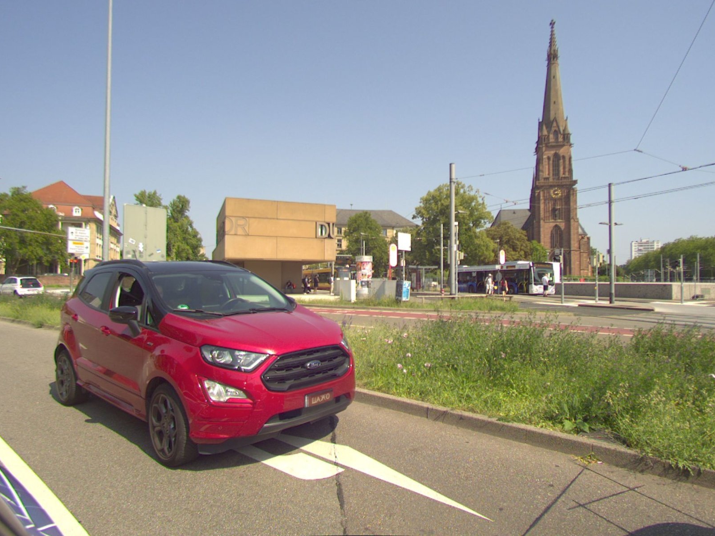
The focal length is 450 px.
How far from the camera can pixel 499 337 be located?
6007 millimetres

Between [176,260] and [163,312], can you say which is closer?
[163,312]

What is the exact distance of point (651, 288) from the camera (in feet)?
123

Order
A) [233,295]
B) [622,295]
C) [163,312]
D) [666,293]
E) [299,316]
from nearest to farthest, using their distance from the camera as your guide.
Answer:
[163,312]
[299,316]
[233,295]
[666,293]
[622,295]

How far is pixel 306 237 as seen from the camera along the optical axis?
122 ft

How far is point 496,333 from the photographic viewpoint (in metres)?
6.67

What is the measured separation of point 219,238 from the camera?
41.1m

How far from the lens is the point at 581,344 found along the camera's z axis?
583 centimetres

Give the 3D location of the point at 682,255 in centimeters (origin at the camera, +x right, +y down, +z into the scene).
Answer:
(2376, -88, 3233)

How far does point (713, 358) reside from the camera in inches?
206

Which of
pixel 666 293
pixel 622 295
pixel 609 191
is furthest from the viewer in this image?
pixel 622 295

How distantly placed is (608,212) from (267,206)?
2444 centimetres

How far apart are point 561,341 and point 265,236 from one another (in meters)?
31.6

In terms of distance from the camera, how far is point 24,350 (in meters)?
9.04

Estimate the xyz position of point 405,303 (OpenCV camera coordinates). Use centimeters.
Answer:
(216, 157, 2011)

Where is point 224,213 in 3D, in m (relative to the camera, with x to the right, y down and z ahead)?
(-10.54, -4.17, 35.20)

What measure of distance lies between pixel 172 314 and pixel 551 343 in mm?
5105

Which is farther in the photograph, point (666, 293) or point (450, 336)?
point (666, 293)

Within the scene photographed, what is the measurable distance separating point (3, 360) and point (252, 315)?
22.4 feet

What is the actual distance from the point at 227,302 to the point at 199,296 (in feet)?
1.29

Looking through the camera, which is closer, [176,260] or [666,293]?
[176,260]

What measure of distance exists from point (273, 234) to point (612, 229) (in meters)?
24.2

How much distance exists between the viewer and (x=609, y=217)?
26758 millimetres
